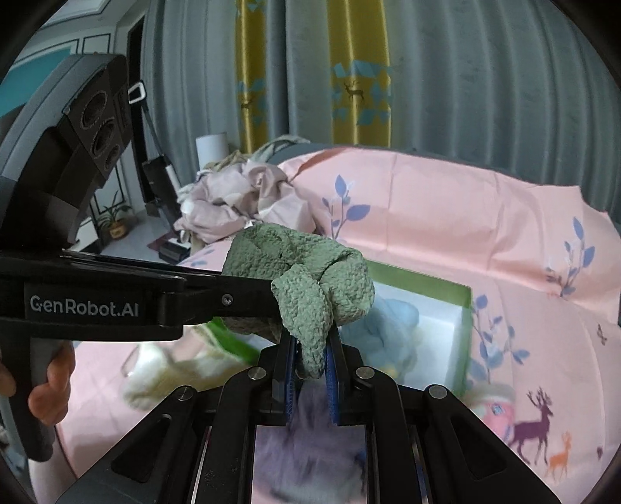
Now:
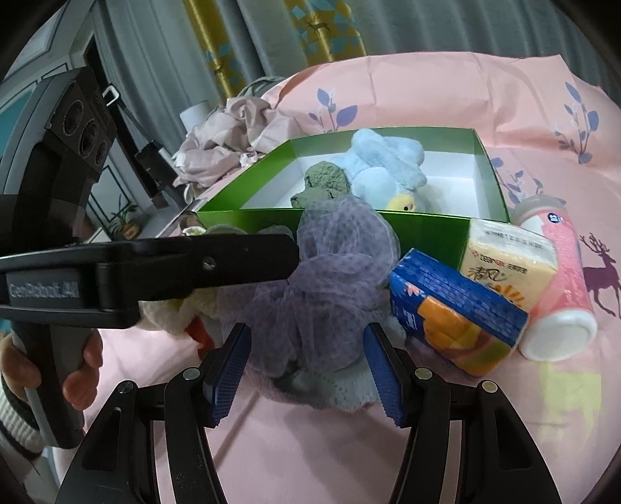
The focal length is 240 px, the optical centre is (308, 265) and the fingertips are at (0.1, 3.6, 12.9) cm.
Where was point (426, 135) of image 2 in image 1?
[427, 283]
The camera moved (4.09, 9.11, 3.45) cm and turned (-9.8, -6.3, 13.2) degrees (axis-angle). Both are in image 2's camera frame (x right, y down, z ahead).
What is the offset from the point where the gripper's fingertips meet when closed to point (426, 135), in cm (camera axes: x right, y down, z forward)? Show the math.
Same point in image 1: (427, 283)
Lens distortion: too large to triangulate
Depth ≈ 23.1 cm
Right of the camera ≈ 14.2 cm
Down from the camera ≈ -15.5 cm
Offset = (right, down, depth) − fingertips = (14.2, -15.5, 23.1) − (0.1, 3.6, 12.9) = (14.1, -19.1, 10.2) cm
Between the fingers? no
